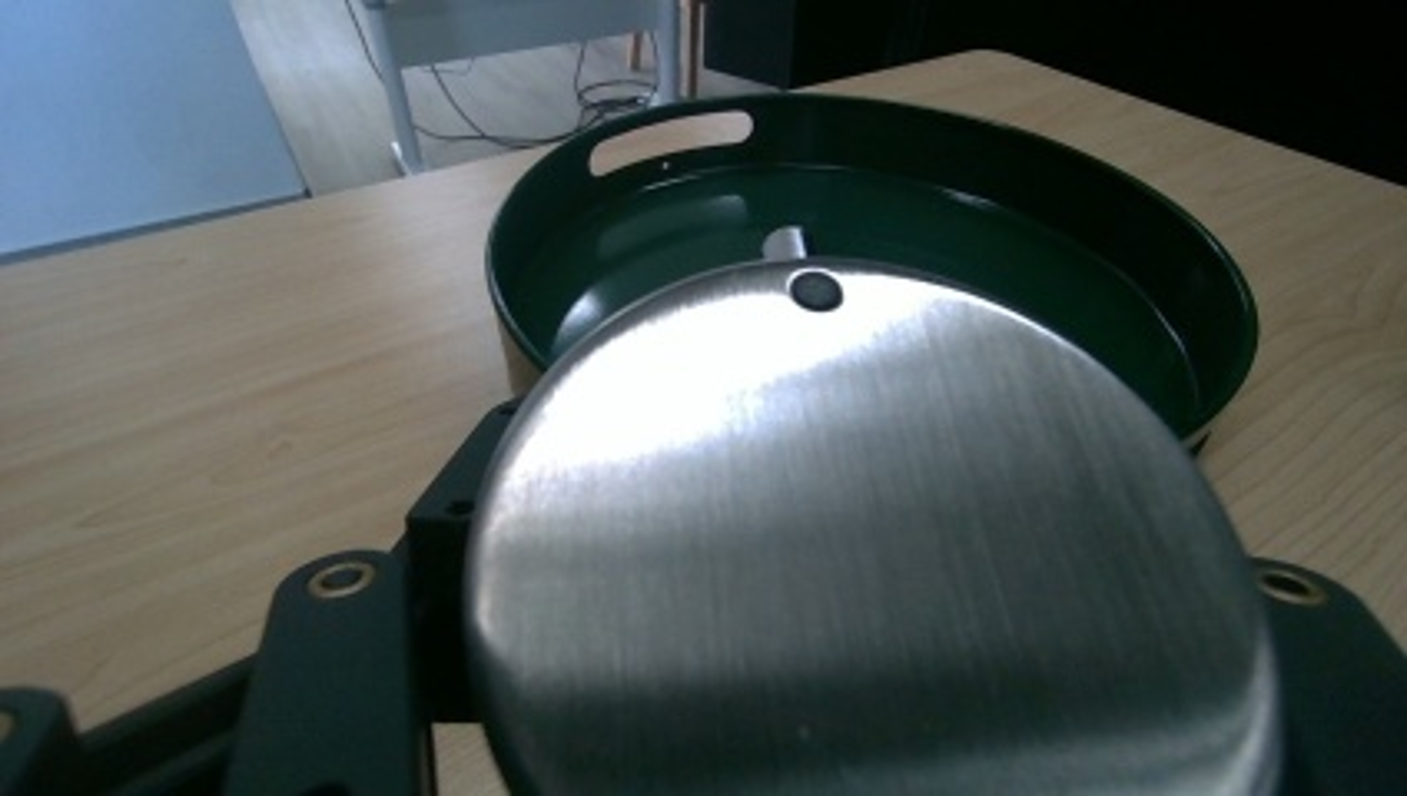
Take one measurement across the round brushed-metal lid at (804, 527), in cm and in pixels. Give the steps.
Physical size ≈ 6.8 cm
Edge pixels: (476, 527), (1229, 527)
Size in the image = 1229 - 476 = 753 px
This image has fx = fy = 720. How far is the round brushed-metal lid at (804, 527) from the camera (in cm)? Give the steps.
Distance from the camera = focal length · physical size / size in the image = 720 · 6.8 / 753 = 6.5 cm
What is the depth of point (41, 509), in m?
0.24
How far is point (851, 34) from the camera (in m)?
1.54
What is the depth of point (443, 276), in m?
0.35
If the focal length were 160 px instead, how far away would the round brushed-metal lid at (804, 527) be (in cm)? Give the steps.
Distance from the camera = focal length · physical size / size in the image = 160 · 6.8 / 753 = 1.4 cm
